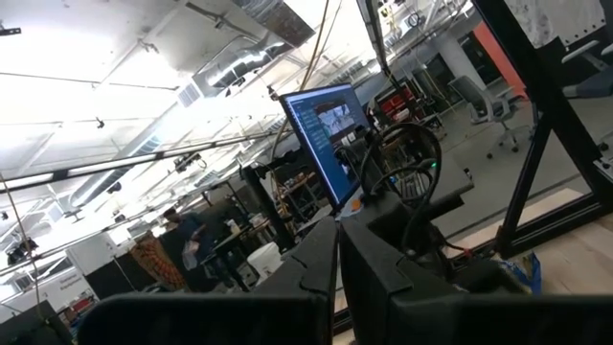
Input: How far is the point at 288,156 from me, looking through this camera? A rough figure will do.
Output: It's 1.4 m away.
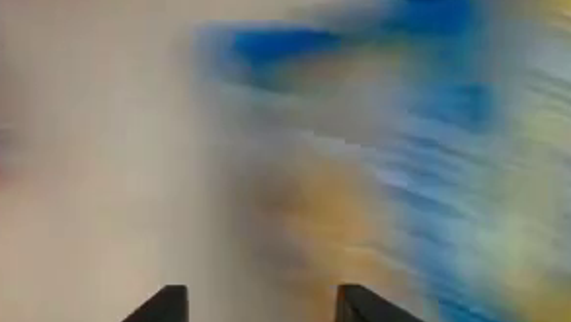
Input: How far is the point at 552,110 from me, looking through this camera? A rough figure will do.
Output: It's 0.2 m away.
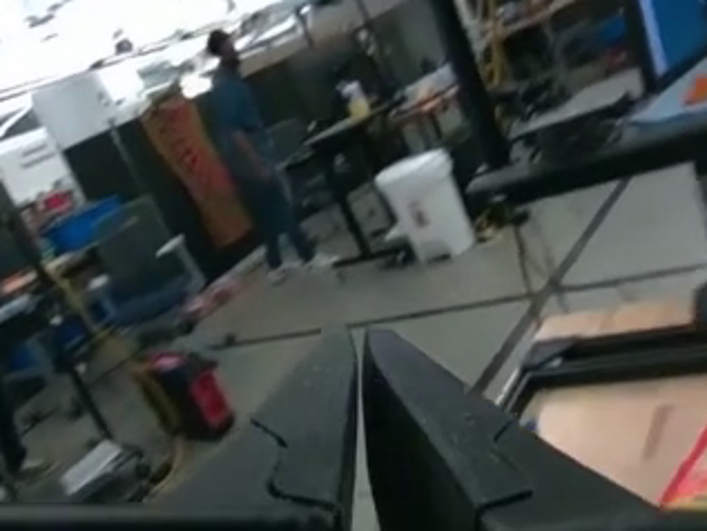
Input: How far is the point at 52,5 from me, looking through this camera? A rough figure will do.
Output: It's 4.7 m away.
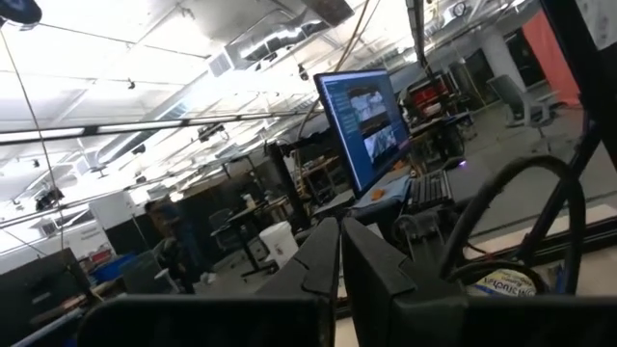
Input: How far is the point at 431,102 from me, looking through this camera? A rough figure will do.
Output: It's 4.9 m away.
